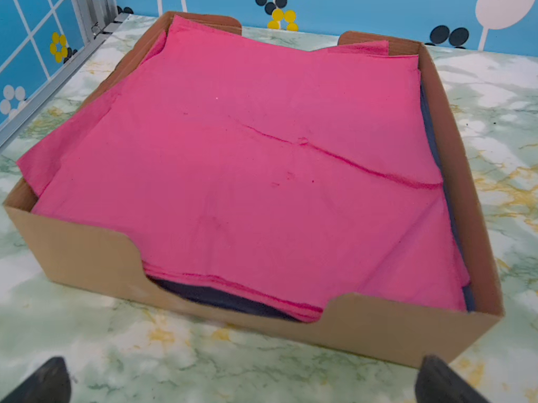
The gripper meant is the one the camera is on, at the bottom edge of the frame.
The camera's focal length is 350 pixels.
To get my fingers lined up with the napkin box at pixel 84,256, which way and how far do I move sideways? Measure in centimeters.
My estimate is 7.0 centimeters to the left.

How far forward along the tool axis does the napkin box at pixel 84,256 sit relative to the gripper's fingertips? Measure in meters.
0.069 meters more.

